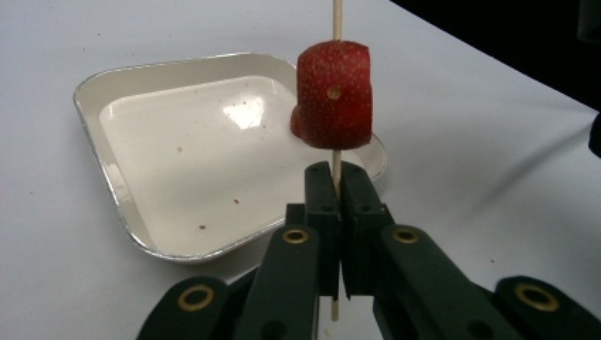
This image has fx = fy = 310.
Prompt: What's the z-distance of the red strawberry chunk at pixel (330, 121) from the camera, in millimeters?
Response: 79 millimeters

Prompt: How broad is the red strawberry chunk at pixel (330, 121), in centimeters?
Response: 1.9 centimeters

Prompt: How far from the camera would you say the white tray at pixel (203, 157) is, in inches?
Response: 7.1 inches

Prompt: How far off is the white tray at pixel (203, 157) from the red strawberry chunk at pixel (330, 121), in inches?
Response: 4.8 inches

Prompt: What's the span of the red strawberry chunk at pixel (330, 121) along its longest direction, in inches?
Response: 1.1 inches

